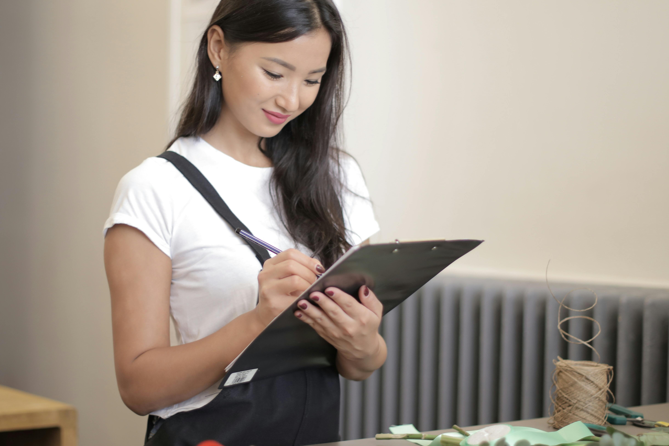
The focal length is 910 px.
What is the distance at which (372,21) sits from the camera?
2.84m

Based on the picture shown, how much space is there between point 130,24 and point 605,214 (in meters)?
1.79

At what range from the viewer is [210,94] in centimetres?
141

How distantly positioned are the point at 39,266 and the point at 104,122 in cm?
76

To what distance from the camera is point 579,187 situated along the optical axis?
235cm

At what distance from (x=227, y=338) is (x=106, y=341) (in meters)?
2.19

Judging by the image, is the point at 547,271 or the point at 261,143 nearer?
the point at 261,143

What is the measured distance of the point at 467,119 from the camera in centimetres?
261

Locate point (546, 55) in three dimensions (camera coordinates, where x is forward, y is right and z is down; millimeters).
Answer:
(2444, 560, -443)

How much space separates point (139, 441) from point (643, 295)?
1787mm

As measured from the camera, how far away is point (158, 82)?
9.96 ft

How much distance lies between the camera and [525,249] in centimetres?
245

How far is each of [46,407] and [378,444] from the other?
1245mm

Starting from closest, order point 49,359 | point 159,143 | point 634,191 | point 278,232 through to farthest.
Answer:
point 278,232 → point 634,191 → point 159,143 → point 49,359

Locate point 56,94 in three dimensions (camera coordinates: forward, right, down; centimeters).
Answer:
(363, -113, -52)

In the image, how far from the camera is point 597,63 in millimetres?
2340

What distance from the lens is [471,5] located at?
262 cm

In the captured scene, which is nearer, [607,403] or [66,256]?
[607,403]

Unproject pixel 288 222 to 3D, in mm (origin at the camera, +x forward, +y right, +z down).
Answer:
(1412, -71, -1)

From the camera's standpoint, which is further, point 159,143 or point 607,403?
point 159,143

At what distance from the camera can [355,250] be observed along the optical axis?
36.4 inches

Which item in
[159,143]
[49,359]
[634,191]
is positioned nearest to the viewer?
[634,191]

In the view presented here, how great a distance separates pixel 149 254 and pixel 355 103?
1.71 m
